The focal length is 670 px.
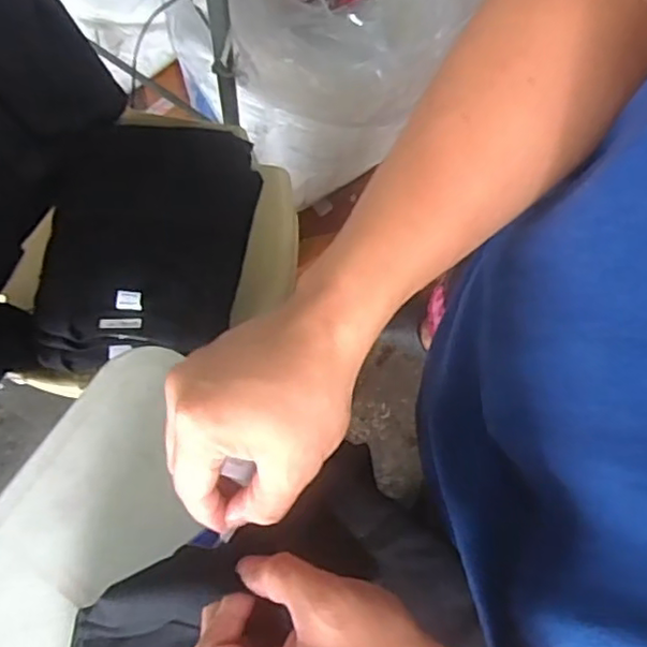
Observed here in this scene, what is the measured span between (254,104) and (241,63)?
25.0 cm

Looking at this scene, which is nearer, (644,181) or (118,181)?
(644,181)

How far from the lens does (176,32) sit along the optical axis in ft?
3.801

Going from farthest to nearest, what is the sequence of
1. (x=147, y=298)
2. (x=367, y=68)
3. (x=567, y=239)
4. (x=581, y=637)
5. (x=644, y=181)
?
(x=367, y=68), (x=147, y=298), (x=567, y=239), (x=581, y=637), (x=644, y=181)

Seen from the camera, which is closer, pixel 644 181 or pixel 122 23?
pixel 644 181

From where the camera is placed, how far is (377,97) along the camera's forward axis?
969mm

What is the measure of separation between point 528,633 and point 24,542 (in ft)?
1.140

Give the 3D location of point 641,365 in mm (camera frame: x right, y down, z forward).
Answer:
(124, 16, 263)

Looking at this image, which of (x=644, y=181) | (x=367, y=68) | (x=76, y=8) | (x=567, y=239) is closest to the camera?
(x=644, y=181)

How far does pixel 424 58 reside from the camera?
36.99 inches

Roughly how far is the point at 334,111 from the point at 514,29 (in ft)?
2.415

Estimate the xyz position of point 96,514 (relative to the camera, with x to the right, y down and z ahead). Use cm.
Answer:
(-16.4, 13.8, 48.2)

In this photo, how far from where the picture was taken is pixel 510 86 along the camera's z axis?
29.6 centimetres

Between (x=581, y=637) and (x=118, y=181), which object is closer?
(x=581, y=637)

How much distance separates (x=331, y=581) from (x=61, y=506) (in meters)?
0.257

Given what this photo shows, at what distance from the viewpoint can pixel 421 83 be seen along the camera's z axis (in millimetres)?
956

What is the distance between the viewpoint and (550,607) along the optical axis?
0.974 feet

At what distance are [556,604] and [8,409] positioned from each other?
118.8 centimetres

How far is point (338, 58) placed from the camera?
0.954 meters

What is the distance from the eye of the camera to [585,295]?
29.4 cm

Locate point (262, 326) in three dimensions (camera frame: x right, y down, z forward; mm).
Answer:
(-30, 2, 327)

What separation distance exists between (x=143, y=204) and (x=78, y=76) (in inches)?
7.99

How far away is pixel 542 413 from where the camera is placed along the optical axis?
33.3cm
